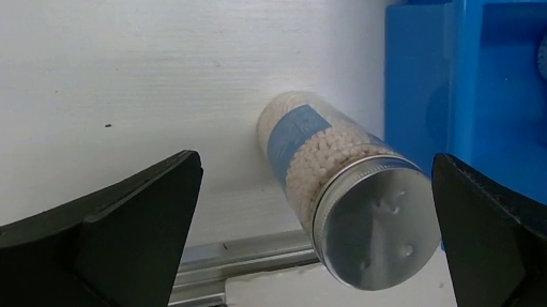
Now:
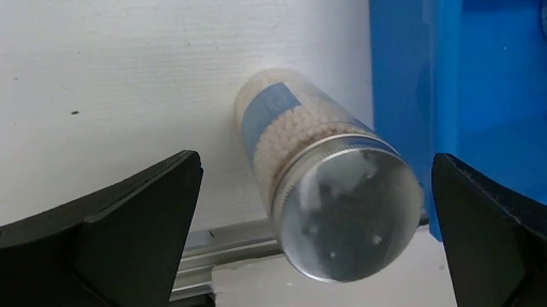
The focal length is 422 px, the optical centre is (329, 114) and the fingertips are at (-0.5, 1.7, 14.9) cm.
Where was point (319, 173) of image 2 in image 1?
[358, 191]
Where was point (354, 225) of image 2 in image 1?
[386, 238]
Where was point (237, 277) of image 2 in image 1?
[249, 289]
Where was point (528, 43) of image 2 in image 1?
[525, 79]
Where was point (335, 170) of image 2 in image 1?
[372, 188]
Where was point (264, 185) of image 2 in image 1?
[302, 201]
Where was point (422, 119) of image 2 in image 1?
[435, 142]
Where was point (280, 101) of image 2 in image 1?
[310, 122]
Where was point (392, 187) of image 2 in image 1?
[419, 203]
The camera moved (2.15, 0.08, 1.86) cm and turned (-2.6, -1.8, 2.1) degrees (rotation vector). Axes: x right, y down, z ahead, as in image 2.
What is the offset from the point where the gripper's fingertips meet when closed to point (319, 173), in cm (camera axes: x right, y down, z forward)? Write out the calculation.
Same point in image 1: (358, 191)
Lens distortion: small
With the camera's turn undone = (358, 191) rotated by (2.6, 1.8, -2.1) degrees = (374, 170)
Parallax in x = 374 - 319 = 55 px
Pixels from centre = 374 - 329 = 45 px
Depth = (focal length * move right - pixels from centre * move ahead) / parallax = (422 * 2.15 - 45 * 1.86) / 55 = (907.3 - 83.7) / 55 = 823.6 / 55 = 15.0 cm
Right of the camera = (x - centre x) * depth / focal length = (319 - 329) * 15.0 / 422 = -0.4 cm
Down from the camera = (y - centre y) * depth / focal length = (173 - 114) * 15.0 / 422 = 2.1 cm
From the fingertips = (right, down, depth) - fingertips = (-0.4, 2.1, 15.0) - (-0.5, 1.7, 14.9) = (0.1, 0.4, 0.1) cm
Between the fingers? yes
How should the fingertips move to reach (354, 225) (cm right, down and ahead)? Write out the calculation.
Same point in image 1: (386, 238)
Lens distortion: small
With the camera's turn undone = (386, 238) rotated by (2.6, 1.8, -2.1) degrees = (403, 216)
Parallax in x = 403 - 354 = 49 px
Pixels from centre = 403 - 329 = 74 px
Depth = (focal length * move right - pixels from centre * move ahead) / parallax = (422 * 2.15 - 74 * 1.86) / 49 = (907.3 - 137.64) / 49 = 769.66 / 49 = 15.7 cm
Right of the camera = (x - centre x) * depth / focal length = (354 - 329) * 15.7 / 422 = 0.9 cm
Down from the camera = (y - centre y) * depth / focal length = (225 - 114) * 15.7 / 422 = 4.1 cm
From the fingertips = (right, down, depth) - fingertips = (0.9, 4.1, 15.7) - (-0.5, 1.7, 14.9) = (1.4, 2.4, 0.8) cm
Between the fingers? no
